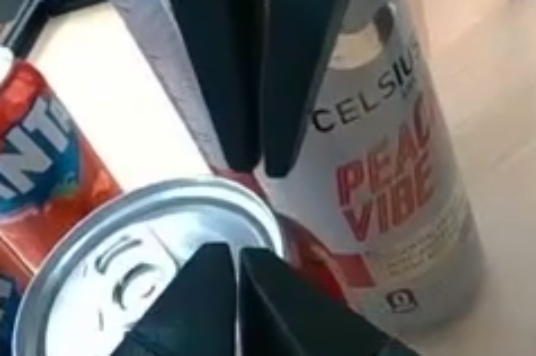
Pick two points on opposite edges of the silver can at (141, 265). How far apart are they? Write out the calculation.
Real size ~ 5.3 cm
Edge pixels: (14, 347), (253, 194)
Size in the image = sqrt((253 - 14)**2 + (347 - 194)**2) = 284 px
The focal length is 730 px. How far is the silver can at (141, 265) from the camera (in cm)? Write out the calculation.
Depth = focal length * real size / size in the image = 730 * 5.3 / 284 = 13.6 cm
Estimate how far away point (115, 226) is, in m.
0.148
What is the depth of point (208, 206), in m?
0.142
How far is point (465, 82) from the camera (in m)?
0.312
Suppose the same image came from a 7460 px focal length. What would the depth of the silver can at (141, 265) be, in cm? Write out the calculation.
Depth = focal length * real size / size in the image = 7460 * 5.3 / 284 = 139.2 cm
